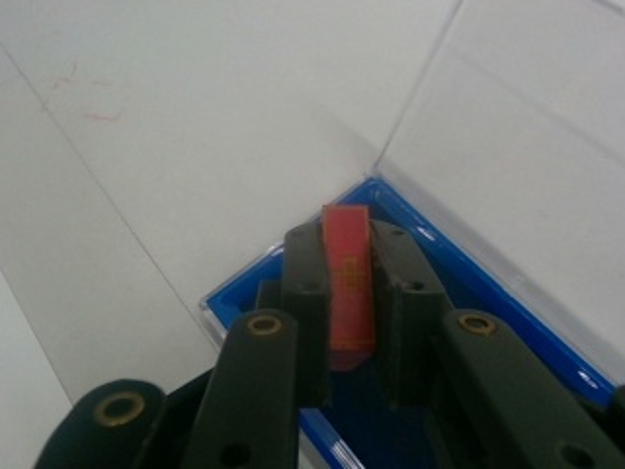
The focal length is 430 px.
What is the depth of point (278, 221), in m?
0.18
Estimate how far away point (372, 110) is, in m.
0.21
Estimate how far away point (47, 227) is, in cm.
18.4
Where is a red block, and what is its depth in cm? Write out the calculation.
Pixel: (344, 219)
Opposite edges: (344, 205), (353, 369)
Span in the image = √((353 - 344)² + (369 - 205)²) = 164 px
Real span ≈ 4.0 cm
Depth = focal length × real span / span in the image = 430 × 4.0 / 164 = 10.5 cm
